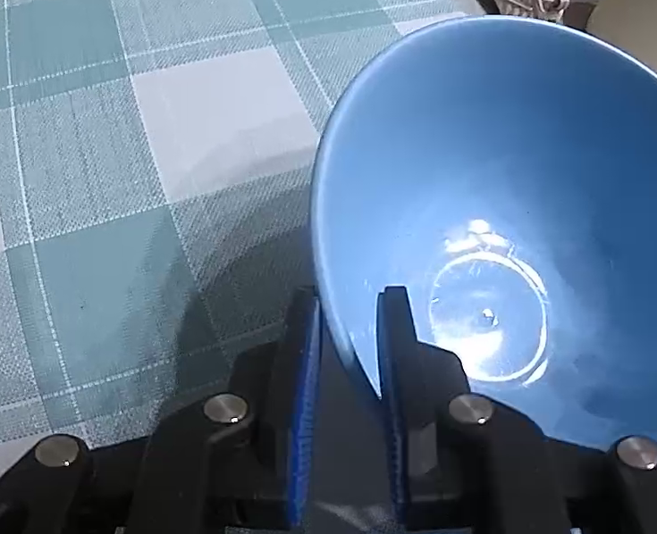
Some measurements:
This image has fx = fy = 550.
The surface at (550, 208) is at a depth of 21.9 centimetres.
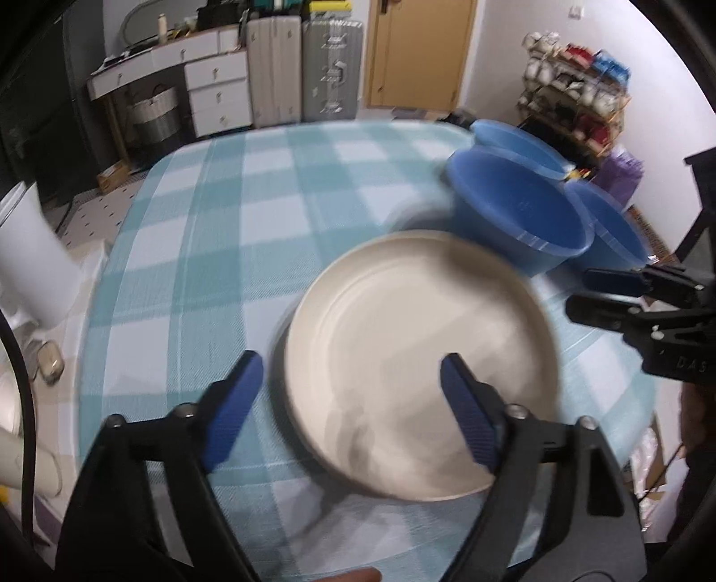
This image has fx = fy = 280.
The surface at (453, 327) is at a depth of 25.0 centimetres.
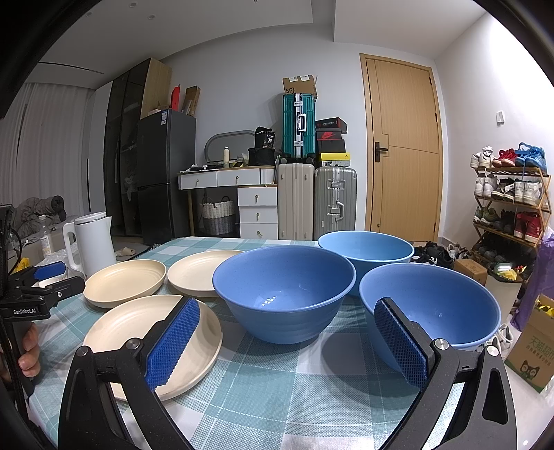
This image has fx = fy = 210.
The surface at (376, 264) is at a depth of 28.4 centimetres.
